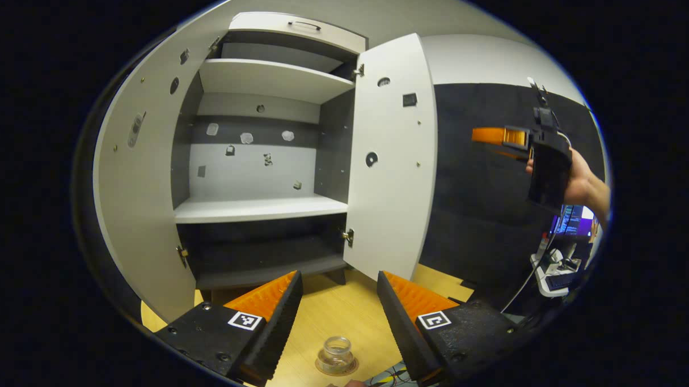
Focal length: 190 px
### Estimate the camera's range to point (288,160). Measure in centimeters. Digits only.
63.6

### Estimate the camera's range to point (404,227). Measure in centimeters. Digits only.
35.4

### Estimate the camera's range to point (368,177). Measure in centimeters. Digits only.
43.5

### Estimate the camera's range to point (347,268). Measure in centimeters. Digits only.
67.5

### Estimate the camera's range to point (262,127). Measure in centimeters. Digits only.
55.6

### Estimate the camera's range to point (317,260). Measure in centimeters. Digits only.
51.7

